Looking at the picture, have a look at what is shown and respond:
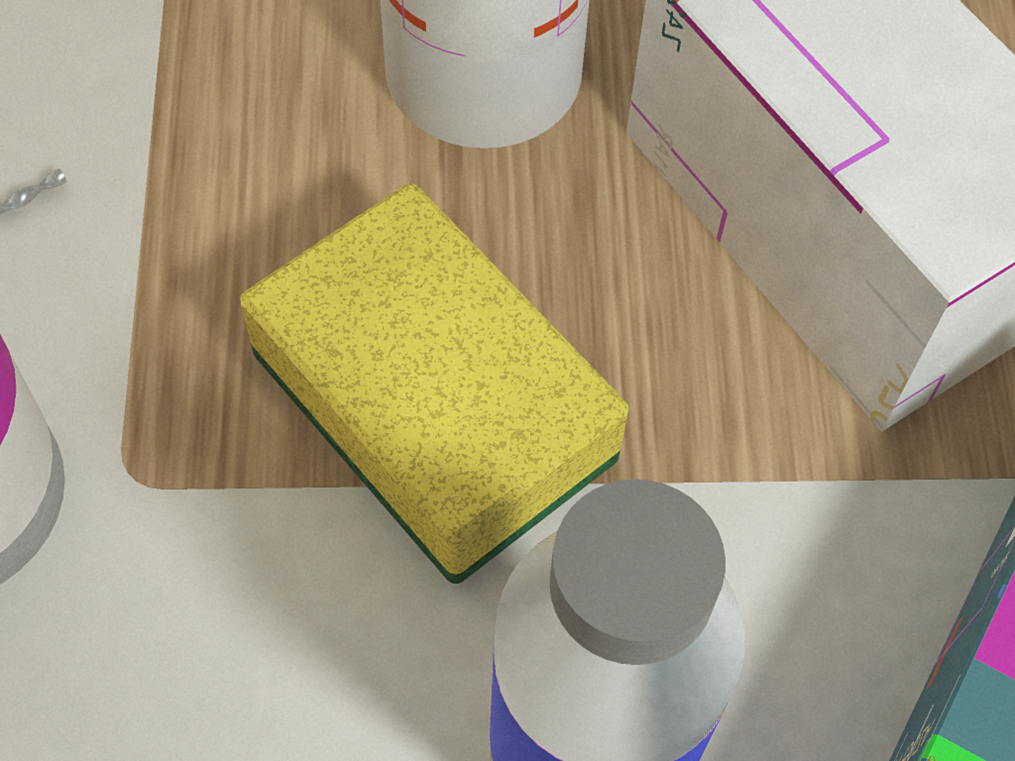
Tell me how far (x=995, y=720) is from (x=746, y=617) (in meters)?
0.085

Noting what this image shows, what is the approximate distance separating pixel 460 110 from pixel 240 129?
6.8 centimetres

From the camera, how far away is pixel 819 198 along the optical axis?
402mm

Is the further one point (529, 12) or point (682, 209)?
point (682, 209)

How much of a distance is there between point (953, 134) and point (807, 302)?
2.46 inches

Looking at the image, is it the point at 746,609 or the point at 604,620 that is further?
the point at 746,609

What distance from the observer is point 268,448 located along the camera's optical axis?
0.431 meters

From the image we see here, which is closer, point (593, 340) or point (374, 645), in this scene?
point (374, 645)

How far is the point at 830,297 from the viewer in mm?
423

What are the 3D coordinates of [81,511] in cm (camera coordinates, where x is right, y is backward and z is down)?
(-11.1, -42.2, 3.4)

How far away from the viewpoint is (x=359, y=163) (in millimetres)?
474

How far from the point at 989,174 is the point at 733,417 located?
94 mm

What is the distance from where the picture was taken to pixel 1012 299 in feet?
1.337

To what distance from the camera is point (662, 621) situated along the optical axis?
27.4cm

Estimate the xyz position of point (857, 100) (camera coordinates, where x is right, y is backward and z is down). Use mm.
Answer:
(87, -400, -69)

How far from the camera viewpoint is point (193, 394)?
1.437 ft

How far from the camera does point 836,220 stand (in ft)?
1.314
